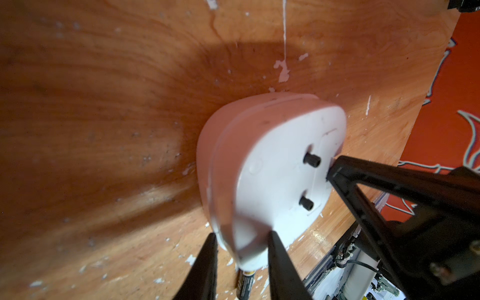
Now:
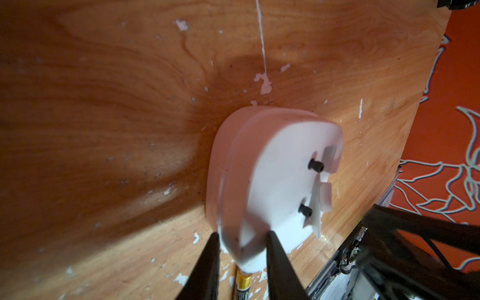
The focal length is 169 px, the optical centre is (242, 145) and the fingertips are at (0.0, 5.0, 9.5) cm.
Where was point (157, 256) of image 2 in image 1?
[171, 235]
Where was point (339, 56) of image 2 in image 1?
[353, 50]
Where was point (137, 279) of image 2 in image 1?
[151, 256]
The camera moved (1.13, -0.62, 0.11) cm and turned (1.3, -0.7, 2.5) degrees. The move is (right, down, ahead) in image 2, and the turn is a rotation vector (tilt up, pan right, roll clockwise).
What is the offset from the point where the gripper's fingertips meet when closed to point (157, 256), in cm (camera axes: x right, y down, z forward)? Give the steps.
In image 1: (171, 235)
Lens distortion: small
Without the rotation = (171, 235) rotated by (-1.3, 0.7, -2.5) degrees = (177, 243)
Shift in x = 177 − 157 = 20 px
Pixels from centre = 177 − 242 = -65 px
Depth = (focal length × move right − pixels from centre × move ahead) / shift = (169 × 1.13 − (-65) × 0.11) / 20 = (190.97 − (-7.15)) / 20 = 198.12 / 20 = 9.9 cm
Right of the camera ≈ -5.0 cm
Down from the camera ≈ 6.1 cm
Offset = (right, down, depth) − fingertips = (-5.0, 6.1, 9.9) − (0.0, 5.0, 9.5) = (-5.0, 1.1, 0.4) cm
Between the fingers? no
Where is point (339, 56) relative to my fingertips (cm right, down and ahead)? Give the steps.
In image 1: (353, 50)
Lens distortion: small, but non-square pixels can throw off triangulation
Depth ≈ 15.0 cm
Right of the camera ≈ 8.6 cm
Down from the camera ≈ -7.4 cm
Offset = (right, down, depth) − fingertips = (8.6, -7.4, 15.0) − (0.0, 5.0, 9.5) = (8.6, -12.4, 5.5) cm
Between the fingers? no
